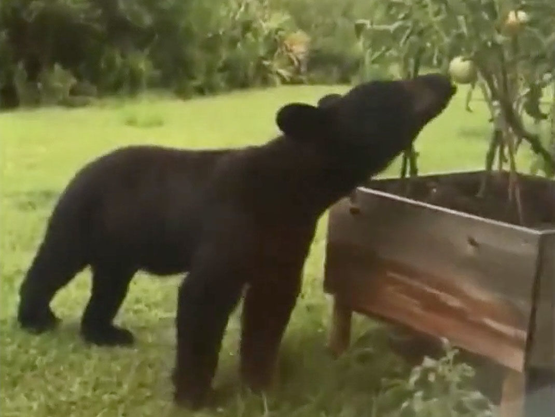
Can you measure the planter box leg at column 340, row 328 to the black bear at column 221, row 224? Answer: 62.5 centimetres
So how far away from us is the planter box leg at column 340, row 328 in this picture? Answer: Its depth is about 433.2 centimetres.
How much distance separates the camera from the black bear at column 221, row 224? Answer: I'd estimate 393.2 centimetres.
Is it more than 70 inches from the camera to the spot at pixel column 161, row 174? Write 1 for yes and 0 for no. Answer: 1
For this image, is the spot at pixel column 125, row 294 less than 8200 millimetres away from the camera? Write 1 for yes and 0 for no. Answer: 1
